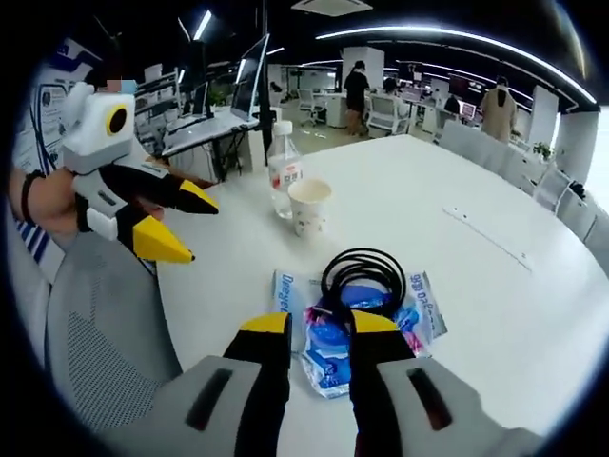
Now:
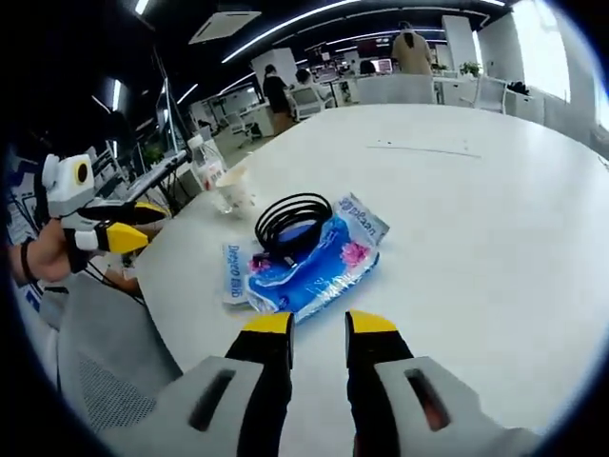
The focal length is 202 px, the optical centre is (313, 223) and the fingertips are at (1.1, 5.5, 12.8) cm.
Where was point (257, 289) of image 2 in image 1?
[312, 355]
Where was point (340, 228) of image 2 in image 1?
[413, 321]
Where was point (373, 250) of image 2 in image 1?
[426, 349]
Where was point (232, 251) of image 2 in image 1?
[285, 283]
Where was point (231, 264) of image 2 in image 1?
[282, 300]
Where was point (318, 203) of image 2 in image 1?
[393, 271]
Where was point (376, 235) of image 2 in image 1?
[433, 333]
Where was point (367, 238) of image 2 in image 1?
[425, 333]
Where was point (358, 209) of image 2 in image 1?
[426, 297]
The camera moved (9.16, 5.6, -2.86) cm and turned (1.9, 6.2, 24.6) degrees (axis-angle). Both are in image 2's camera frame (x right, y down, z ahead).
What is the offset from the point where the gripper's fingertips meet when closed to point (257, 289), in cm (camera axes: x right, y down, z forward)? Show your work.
Same point in image 1: (312, 355)
Lens distortion: too large to triangulate
Estimated depth ≈ 18.7 cm
Right of the camera ≈ -5.5 cm
Down from the camera ≈ 6.6 cm
Offset = (right, down, depth) - fingertips = (-5.5, 6.6, 18.7) - (1.1, 5.5, 12.8) = (-6.6, 1.1, 5.9) cm
Is that point where the fingertips would close? no
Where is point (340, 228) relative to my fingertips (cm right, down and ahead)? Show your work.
Same point in image 1: (413, 321)
Lens distortion: too large to triangulate
Estimated depth ≈ 21.7 cm
Right of the camera = (x - centre x) · depth / focal length = (340 - 313) · 21.7 / 202 = 2.9 cm
Down from the camera = (y - centre y) · depth / focal length = (228 - 223) · 21.7 / 202 = 0.5 cm
Offset = (right, down, depth) - fingertips = (2.9, 0.5, 21.7) - (1.1, 5.5, 12.8) = (1.8, -5.0, 8.9) cm
Is that point where the fingertips would close? no
